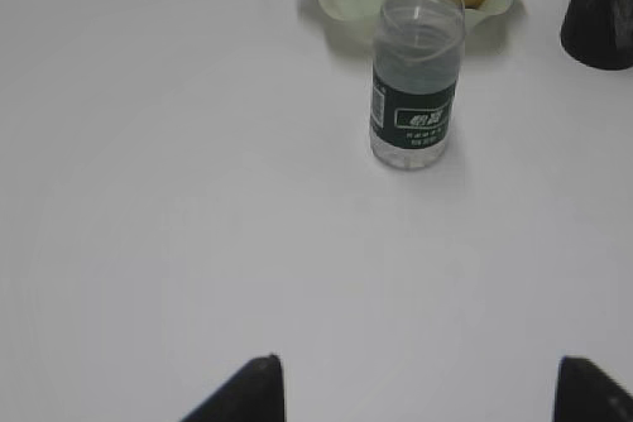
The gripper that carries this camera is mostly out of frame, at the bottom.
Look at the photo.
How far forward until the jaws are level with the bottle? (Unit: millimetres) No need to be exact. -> about 295 mm
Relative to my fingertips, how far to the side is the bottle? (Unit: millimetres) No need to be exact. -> 5 mm to the right
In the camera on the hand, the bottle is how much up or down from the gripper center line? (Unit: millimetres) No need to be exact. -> 54 mm up
